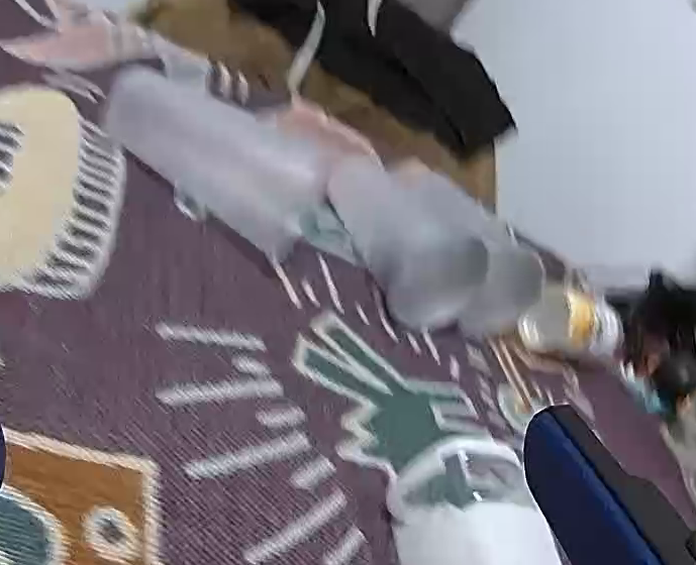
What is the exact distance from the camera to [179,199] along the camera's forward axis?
40.4 cm

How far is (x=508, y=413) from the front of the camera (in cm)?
46.3

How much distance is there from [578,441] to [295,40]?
761mm

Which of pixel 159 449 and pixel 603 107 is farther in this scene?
pixel 603 107

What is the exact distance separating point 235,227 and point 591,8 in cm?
140.2

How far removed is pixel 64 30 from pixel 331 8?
16.80 inches

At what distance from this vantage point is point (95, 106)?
1.414ft

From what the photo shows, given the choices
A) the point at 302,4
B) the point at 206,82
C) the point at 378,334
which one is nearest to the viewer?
the point at 378,334

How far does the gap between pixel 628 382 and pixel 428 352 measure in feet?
1.135

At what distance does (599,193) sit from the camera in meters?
1.282

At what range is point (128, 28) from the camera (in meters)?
0.489

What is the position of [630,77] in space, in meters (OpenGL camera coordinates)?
(0.663, 0.449, -1.270)

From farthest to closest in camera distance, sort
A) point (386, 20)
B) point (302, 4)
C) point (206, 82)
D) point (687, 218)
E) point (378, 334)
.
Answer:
point (687, 218)
point (386, 20)
point (302, 4)
point (206, 82)
point (378, 334)

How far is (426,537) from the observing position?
262 millimetres

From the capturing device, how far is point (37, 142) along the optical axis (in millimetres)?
351

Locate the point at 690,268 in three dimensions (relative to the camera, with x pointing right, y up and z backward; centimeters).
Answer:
(65.1, 1.2, -105.2)

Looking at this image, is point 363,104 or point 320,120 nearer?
point 320,120

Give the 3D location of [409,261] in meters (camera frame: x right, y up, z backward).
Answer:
(0.043, 0.014, -0.428)

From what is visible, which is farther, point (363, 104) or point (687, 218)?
point (687, 218)

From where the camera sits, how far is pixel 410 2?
181.6 cm

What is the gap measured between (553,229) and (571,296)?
84.8cm

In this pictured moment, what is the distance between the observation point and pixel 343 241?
1.667 ft

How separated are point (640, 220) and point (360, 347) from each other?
3.239ft
